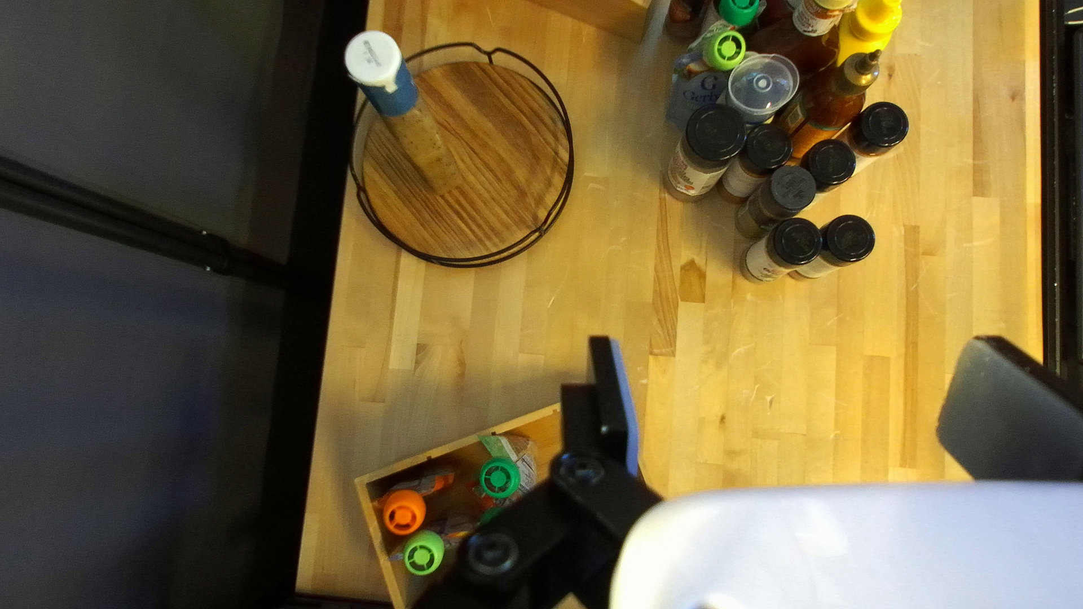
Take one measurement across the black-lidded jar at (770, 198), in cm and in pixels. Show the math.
True size: about 4.1 cm
Opposite edges: (758, 186), (789, 217)
Size in pixels = sqrt((789 - 758)^2 + (217 - 186)^2) = 44 px
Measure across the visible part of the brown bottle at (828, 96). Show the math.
True size: about 5.3 cm
Opposite edges: (813, 78), (849, 122)
Size in pixels = sqrt((849 - 813)^2 + (122 - 78)^2) = 57 px
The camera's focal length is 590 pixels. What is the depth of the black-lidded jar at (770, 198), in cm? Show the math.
Depth = focal length * true size / size in pixels = 590 * 4.1 / 44 = 55.0 cm
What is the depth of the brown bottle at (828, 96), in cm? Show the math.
Depth = focal length * true size / size in pixels = 590 * 5.3 / 57 = 54.9 cm
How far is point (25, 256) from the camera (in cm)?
47.4
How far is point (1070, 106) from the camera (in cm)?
64.5
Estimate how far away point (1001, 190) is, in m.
0.64
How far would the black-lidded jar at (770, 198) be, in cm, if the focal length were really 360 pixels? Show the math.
Depth = focal length * true size / size in pixels = 360 * 4.1 / 44 = 33.5 cm
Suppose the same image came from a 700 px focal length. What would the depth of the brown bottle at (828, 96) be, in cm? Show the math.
Depth = focal length * true size / size in pixels = 700 * 5.3 / 57 = 65.1 cm
